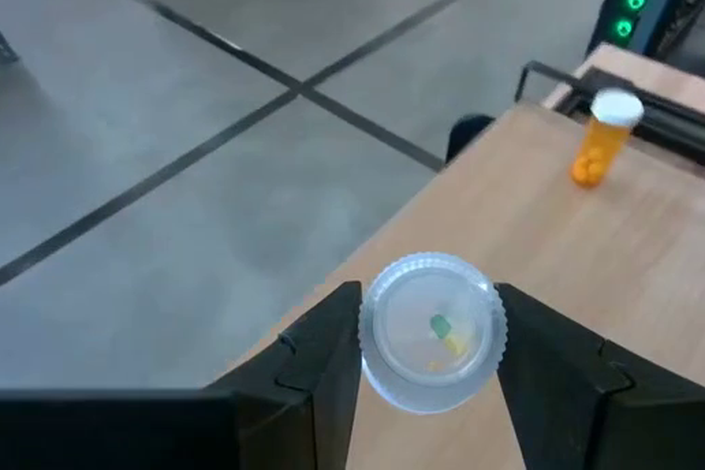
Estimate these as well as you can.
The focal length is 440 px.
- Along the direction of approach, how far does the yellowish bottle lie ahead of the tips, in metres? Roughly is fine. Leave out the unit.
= 0.17
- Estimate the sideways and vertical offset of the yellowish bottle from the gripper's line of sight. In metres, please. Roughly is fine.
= right 0.12; up 0.03
